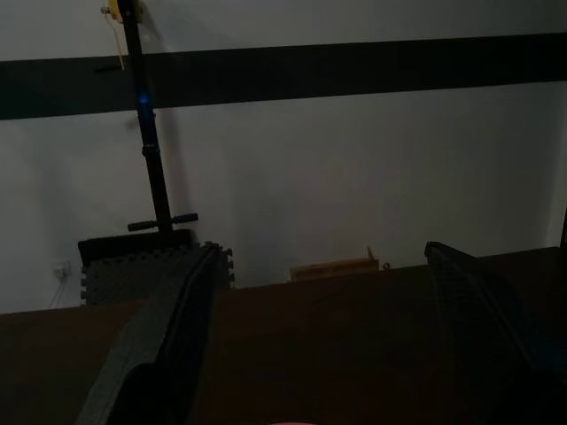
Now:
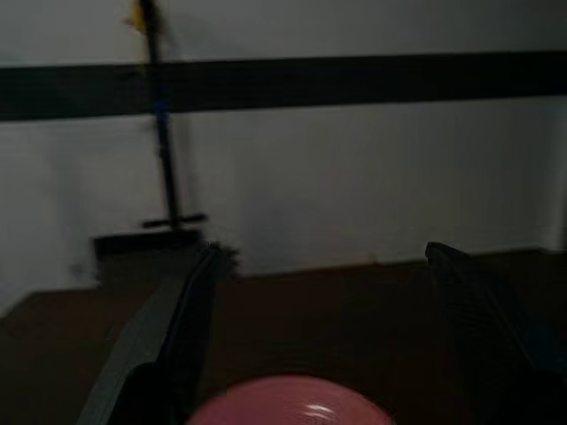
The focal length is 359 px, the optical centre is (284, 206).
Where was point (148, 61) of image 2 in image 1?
[126, 52]
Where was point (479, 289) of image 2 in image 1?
on the gripper
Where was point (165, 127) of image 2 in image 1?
[149, 123]
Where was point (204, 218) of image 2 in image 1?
[194, 219]
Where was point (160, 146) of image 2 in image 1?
[145, 144]
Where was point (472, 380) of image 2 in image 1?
on the gripper
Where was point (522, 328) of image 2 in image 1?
on the gripper
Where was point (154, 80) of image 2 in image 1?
[135, 73]
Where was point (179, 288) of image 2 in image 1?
on the gripper
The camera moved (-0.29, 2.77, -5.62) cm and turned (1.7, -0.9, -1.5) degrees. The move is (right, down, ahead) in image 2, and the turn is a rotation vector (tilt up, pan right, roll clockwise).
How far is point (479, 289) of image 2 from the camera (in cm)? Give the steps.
In image 1: it moves with the camera, so can't triangulate
Depth by eye: about 8.4 cm
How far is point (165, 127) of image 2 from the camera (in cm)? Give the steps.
In image 1: (149, 123)
Lens distortion: small
Without the rotation = (149, 123) rotated by (-1.7, 0.9, 1.5) degrees = (158, 131)
Disparity in x = 158 - 165 = -7 px, too small to triangulate
Depth by eye: about 120.7 cm
